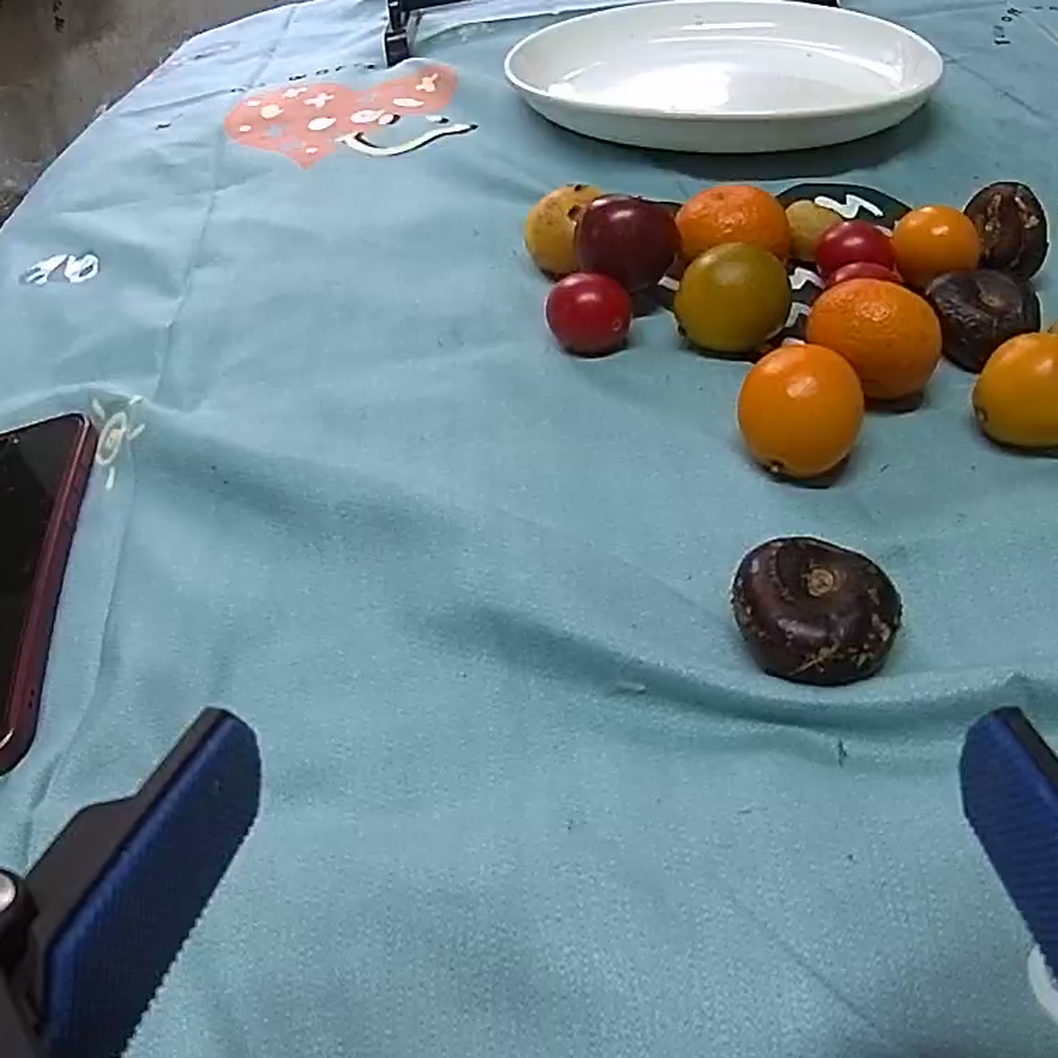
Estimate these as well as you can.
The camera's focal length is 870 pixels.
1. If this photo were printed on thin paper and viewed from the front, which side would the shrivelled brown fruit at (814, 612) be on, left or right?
right
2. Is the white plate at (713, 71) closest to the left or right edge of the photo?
right
